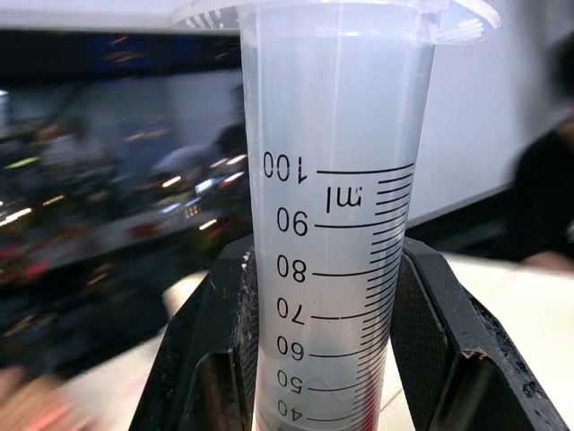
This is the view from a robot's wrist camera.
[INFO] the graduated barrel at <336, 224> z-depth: 0.066 m
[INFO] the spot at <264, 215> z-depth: 0.071 m
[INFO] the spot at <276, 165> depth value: 0.065 m
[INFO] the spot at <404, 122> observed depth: 0.064 m
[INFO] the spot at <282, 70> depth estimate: 0.061 m
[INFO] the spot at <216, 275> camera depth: 0.073 m
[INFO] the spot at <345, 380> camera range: 0.081 m
